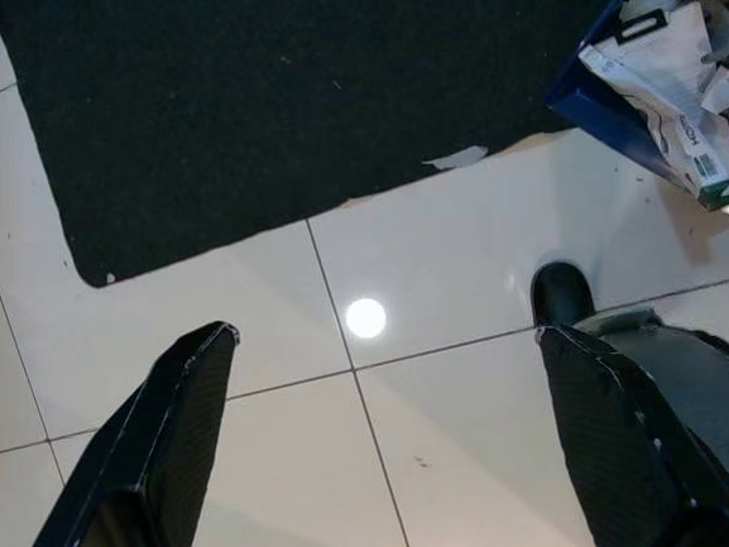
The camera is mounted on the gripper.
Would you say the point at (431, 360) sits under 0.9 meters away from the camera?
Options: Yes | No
Yes
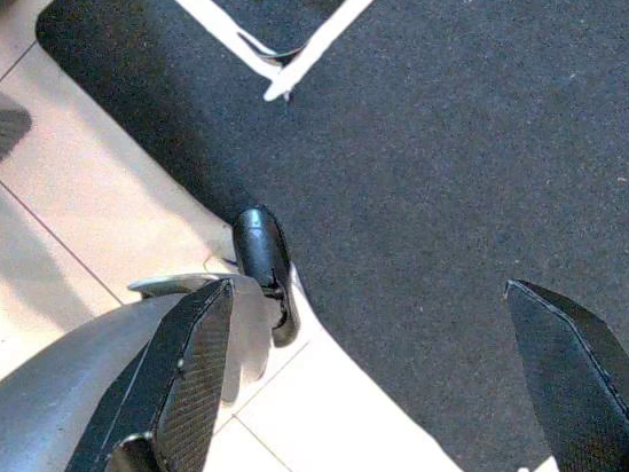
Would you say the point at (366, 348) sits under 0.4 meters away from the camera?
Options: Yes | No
No
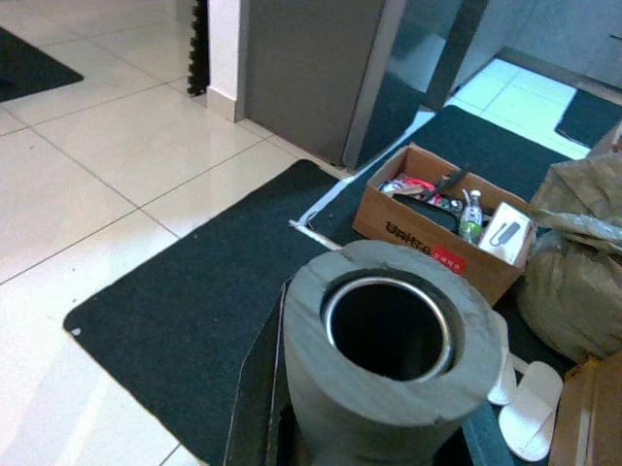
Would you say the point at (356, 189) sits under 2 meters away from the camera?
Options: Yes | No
Yes
